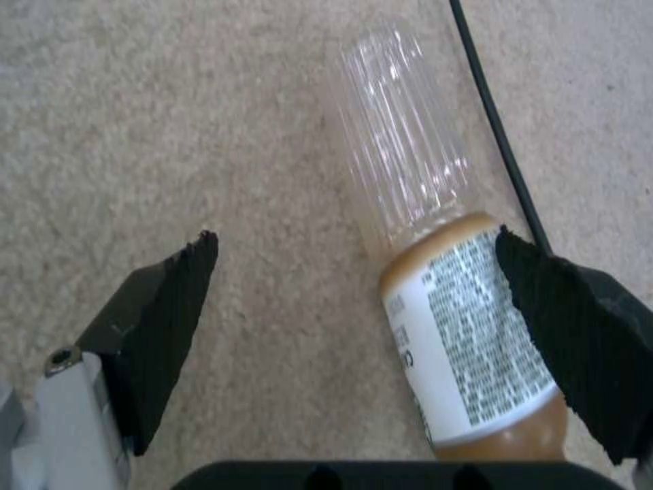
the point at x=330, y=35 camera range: 6.3 inches
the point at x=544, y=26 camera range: 8.6 inches
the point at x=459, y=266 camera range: 4.8 inches
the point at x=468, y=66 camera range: 7.4 inches
